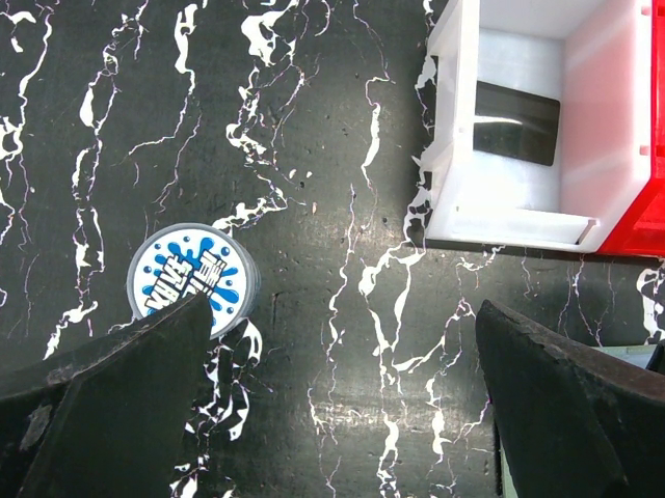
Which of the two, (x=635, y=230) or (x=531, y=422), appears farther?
(x=635, y=230)

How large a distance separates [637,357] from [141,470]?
0.342m

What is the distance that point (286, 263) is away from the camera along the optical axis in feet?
1.027

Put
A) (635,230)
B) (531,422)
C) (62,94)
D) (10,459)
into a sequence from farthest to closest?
1. (62,94)
2. (635,230)
3. (531,422)
4. (10,459)

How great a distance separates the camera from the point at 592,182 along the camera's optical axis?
0.976ft

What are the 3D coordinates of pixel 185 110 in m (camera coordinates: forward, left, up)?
(0.318, 0.103, 0.097)

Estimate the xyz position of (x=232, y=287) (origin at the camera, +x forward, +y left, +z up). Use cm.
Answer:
(24.0, 5.3, -2.1)

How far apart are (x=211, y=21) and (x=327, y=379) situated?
0.878 feet

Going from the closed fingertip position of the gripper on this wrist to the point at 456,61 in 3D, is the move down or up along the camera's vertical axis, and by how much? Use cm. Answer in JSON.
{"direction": "up", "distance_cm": 13.4}

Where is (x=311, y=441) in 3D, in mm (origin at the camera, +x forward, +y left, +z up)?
(303, 14, -131)

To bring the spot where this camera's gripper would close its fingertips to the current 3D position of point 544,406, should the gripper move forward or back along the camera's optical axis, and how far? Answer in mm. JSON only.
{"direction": "back", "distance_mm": 53}

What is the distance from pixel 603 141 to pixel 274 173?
0.222m

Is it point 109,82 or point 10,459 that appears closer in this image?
point 10,459

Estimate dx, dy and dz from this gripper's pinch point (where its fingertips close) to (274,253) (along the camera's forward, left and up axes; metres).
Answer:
(0.164, 0.042, 0.016)

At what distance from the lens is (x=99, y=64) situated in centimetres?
31.6

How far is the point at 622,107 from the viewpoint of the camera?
27.4 cm

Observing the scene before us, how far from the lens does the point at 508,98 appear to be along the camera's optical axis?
1.099 ft

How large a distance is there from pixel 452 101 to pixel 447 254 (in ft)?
0.354

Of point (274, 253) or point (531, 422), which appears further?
point (274, 253)

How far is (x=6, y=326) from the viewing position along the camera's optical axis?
295 millimetres

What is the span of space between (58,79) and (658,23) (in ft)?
1.279

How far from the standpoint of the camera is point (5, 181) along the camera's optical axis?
0.995ft

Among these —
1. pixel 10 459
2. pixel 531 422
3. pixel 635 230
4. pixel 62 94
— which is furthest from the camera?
pixel 62 94

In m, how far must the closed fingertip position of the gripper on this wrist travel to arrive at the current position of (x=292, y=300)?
0.165

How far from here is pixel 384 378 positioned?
311 mm

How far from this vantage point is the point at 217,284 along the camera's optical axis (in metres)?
0.240

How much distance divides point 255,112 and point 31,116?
5.89 inches
